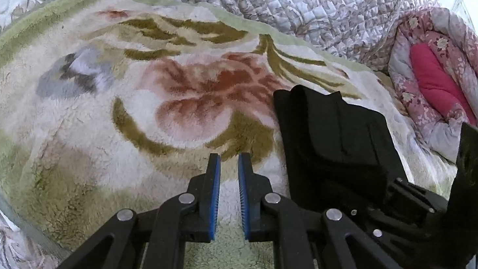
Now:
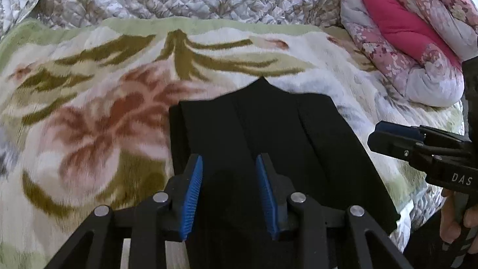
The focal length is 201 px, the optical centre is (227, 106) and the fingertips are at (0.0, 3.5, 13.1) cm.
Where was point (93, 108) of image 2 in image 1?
[196, 71]
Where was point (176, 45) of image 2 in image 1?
[268, 47]
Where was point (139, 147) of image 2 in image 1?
[253, 112]
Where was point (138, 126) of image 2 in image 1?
[250, 97]
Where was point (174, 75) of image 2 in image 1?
[270, 70]
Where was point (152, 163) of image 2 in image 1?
[263, 128]
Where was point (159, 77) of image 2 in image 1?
[260, 66]
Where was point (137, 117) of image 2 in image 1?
[248, 89]
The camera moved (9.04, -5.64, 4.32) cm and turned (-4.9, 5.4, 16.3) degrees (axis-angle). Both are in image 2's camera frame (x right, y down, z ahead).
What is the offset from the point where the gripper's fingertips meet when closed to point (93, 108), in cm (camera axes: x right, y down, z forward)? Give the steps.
Same point in image 1: (196, 71)
Lens distortion: too large to triangulate
Estimated depth ≈ 21.7 cm
Right of the camera ≈ -17.3 cm
Down from the camera ≈ 0.2 cm
From the fingertips = (right, down, depth) - fingertips = (-17.3, 0.2, 21.7) - (0.0, 3.5, 13.1) = (-17.3, -3.3, 8.6) cm
Between the fingers? no
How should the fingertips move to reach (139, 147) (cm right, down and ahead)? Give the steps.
Same point in image 1: (253, 112)
Lens distortion: too large to triangulate
Estimated depth ≈ 18.0 cm
Right of the camera ≈ -8.6 cm
Down from the camera ≈ 4.0 cm
From the fingertips = (right, down, depth) - fingertips = (-8.6, 4.0, 18.0) - (0.0, 3.5, 13.1) = (-8.6, 0.5, 4.9) cm
Between the fingers? no
